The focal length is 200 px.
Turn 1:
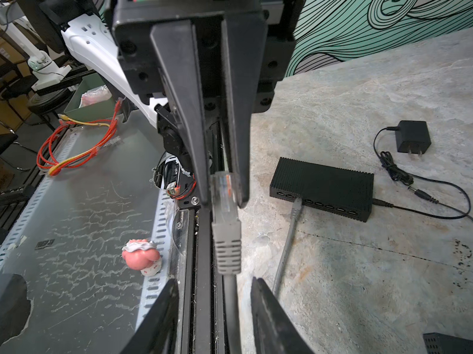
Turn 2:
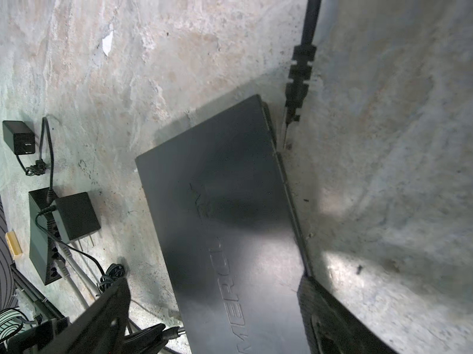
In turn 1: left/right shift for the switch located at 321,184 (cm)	right 17.0
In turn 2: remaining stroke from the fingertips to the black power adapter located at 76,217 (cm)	13.3
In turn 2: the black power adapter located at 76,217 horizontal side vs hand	left
